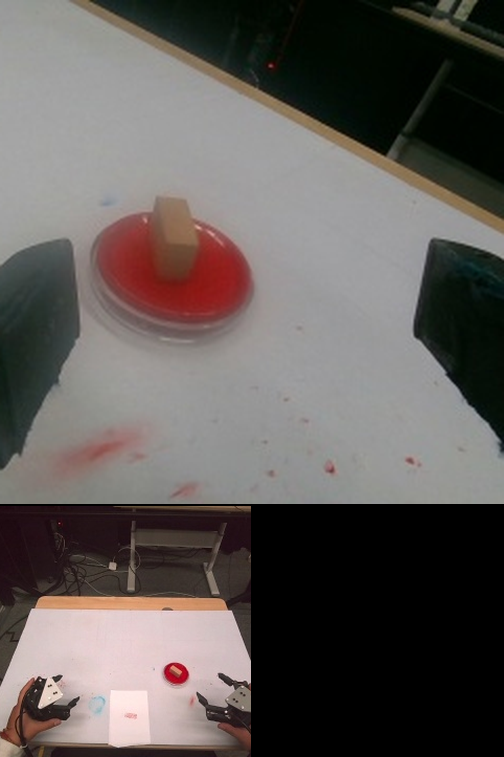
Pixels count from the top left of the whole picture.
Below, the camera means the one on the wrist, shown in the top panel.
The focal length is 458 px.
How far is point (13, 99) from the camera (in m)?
0.333
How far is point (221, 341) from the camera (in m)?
0.210
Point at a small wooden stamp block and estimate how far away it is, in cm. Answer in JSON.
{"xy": [173, 236], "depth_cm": 19.8}
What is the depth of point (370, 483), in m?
0.176
